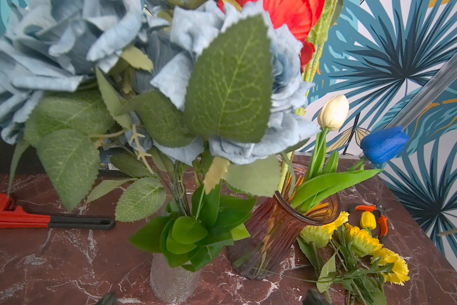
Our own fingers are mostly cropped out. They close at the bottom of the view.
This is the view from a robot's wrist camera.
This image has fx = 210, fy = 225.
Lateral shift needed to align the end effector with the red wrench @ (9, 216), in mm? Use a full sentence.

I need to move sideways to line up with the red wrench @ (9, 216), and the move is 348 mm left.

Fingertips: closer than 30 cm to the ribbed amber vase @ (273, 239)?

Yep

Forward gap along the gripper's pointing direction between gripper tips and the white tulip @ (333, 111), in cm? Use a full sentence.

Only counting the approach direction, the white tulip @ (333, 111) is forward of the fingertip plane by 22.9 cm.

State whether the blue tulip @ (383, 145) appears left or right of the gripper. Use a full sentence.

To bring the tool in line with the blue tulip @ (383, 145), nudge it right.

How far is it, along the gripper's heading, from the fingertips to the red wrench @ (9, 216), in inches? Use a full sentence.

Only counting the approach direction, the red wrench @ (9, 216) is forward of the fingertip plane by 9.2 in.

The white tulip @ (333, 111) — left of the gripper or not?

Nope

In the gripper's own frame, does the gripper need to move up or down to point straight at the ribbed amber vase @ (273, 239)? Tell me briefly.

You'd move down.

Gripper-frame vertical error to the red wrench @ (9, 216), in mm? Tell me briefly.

You'd move 128 mm down.

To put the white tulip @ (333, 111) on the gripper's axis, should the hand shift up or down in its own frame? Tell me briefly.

The gripper should go up.

